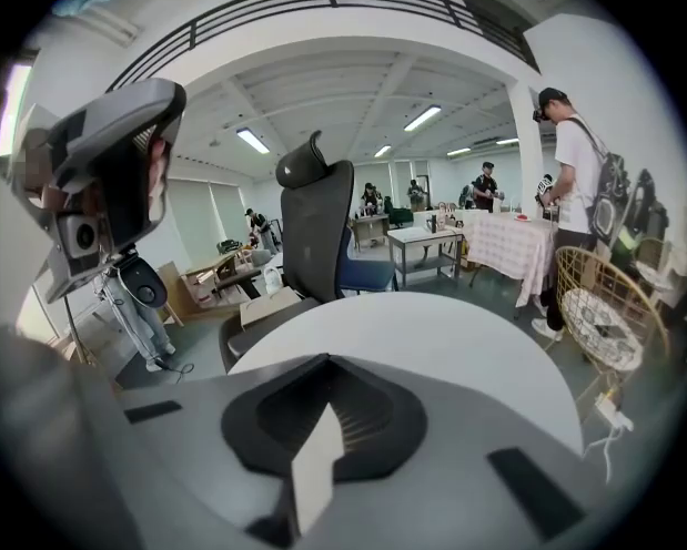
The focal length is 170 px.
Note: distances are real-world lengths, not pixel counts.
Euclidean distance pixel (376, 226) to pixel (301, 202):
313 cm
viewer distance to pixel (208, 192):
309 cm
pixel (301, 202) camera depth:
66 cm
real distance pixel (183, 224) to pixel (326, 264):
359 cm
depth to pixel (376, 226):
356 cm
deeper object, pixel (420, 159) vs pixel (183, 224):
Pixel (420, 159)
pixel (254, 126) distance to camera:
203 cm
